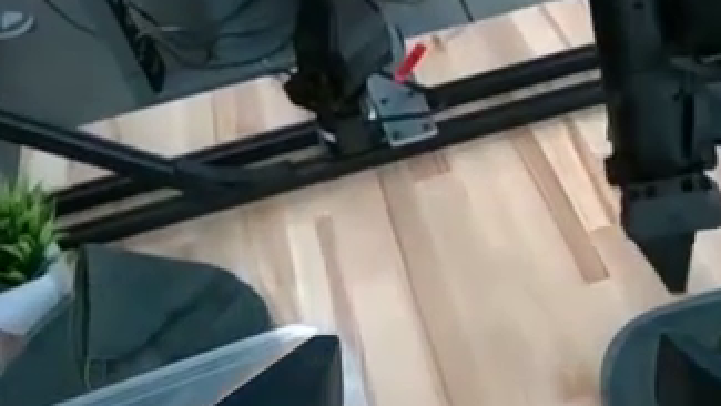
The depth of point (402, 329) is 62 centimeters.
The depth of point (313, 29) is 63 centimeters.
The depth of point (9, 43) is 262 centimeters.
